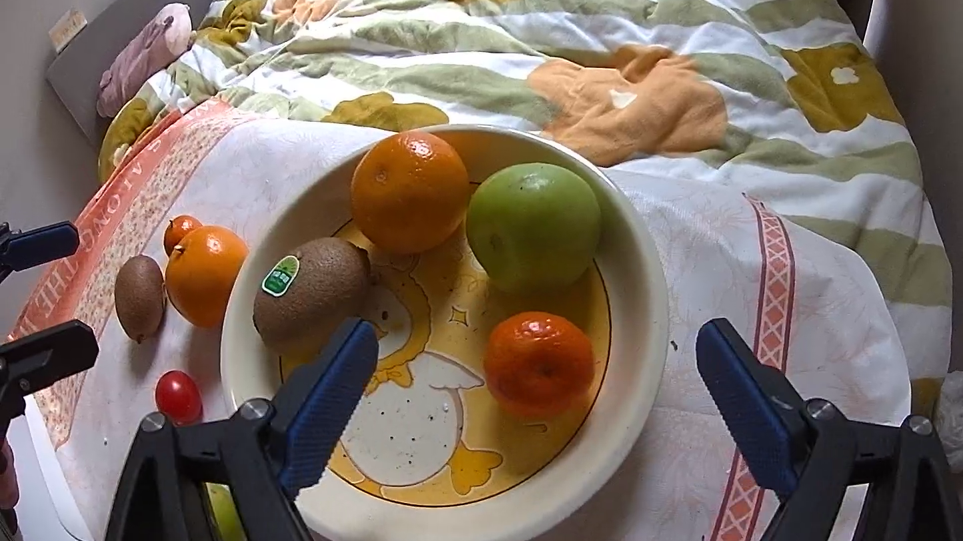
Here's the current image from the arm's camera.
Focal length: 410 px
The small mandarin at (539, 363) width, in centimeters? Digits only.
3.8
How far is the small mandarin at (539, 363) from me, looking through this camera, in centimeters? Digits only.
12.7
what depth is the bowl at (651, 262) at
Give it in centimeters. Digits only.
14.8
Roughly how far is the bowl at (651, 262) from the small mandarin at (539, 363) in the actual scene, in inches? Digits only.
2.2
